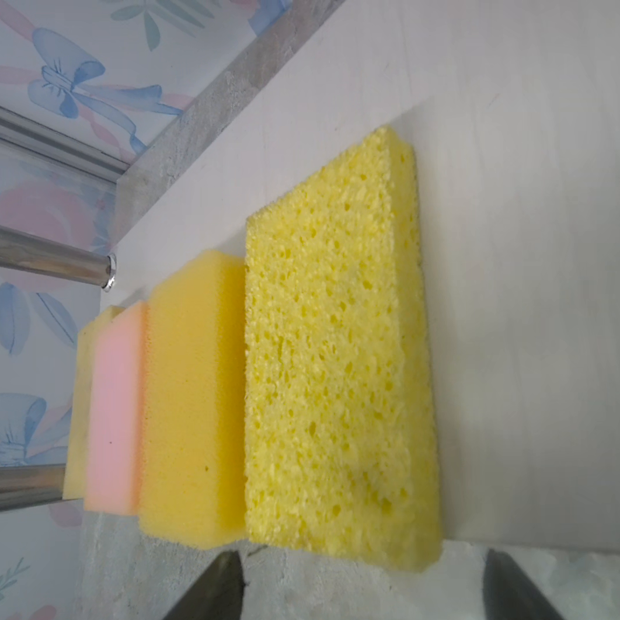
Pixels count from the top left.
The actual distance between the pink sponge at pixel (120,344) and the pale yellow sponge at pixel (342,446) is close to 0.159 meters.
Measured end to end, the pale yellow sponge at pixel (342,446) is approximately 0.119 meters.
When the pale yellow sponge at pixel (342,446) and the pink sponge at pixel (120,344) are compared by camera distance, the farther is the pink sponge.
